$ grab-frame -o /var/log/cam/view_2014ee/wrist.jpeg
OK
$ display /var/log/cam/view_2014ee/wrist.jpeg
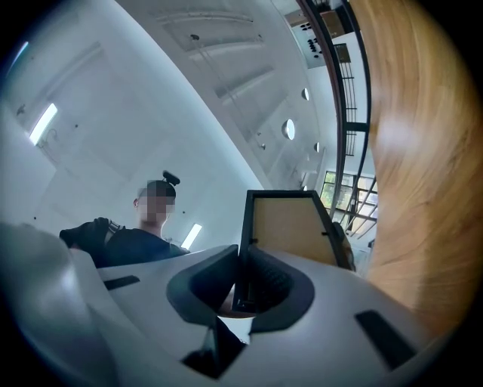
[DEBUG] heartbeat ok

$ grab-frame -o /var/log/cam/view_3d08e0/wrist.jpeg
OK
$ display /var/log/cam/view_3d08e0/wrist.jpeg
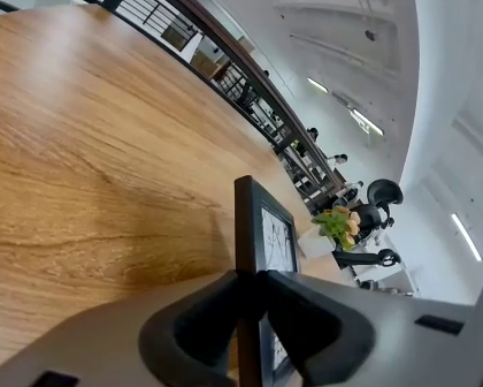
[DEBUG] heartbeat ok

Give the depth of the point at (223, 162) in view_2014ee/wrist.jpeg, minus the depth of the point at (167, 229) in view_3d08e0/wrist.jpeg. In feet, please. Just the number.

7.0

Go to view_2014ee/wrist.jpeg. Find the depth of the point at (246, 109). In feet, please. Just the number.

10.2

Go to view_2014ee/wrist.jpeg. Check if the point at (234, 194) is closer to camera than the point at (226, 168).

nope

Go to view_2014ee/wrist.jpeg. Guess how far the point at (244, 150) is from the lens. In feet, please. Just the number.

5.2

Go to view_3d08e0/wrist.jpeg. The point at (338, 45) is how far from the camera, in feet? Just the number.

10.1

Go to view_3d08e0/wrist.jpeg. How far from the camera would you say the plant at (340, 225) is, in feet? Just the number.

1.1

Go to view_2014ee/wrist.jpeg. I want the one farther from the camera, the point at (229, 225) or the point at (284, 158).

point at (284, 158)

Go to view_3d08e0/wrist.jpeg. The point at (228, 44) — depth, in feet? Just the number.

2.0

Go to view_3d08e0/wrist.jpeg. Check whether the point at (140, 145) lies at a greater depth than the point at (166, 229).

yep

